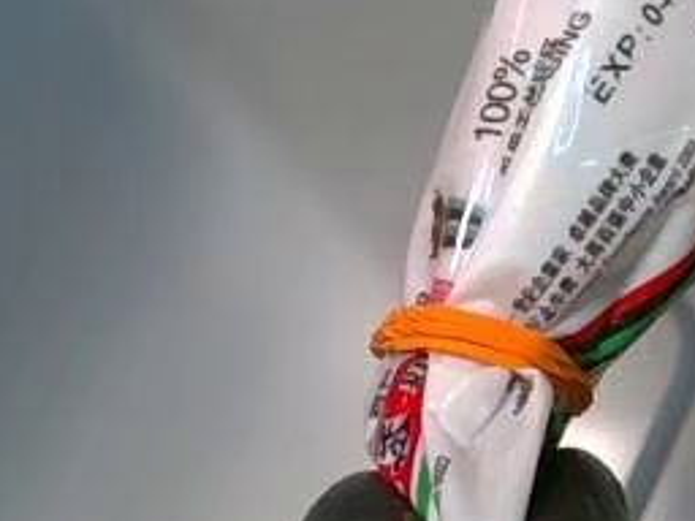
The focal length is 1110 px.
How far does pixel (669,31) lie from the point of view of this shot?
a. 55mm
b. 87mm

b. 87mm

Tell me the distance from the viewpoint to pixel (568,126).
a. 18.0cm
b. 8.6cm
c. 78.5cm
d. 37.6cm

b. 8.6cm

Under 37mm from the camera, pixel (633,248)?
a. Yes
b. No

b. No

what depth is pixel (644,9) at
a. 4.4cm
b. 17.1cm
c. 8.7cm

c. 8.7cm

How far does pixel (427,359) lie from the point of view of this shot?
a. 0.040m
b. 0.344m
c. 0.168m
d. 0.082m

d. 0.082m

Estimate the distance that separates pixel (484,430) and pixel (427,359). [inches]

0.3in

